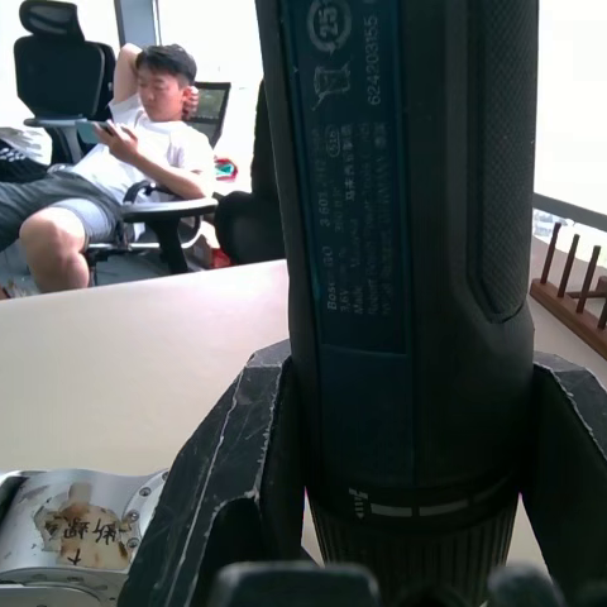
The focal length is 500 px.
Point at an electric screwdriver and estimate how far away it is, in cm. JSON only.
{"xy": [402, 100], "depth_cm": 5.7}
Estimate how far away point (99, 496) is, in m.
0.210
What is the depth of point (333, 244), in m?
0.064
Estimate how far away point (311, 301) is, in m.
0.068
